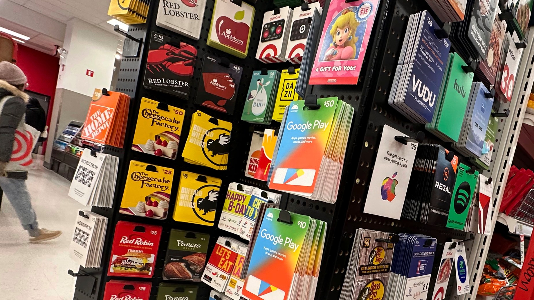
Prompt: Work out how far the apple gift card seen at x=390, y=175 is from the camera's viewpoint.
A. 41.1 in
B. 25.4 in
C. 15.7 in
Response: B

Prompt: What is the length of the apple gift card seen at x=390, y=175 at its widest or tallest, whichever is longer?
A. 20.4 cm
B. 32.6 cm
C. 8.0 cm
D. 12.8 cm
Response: D

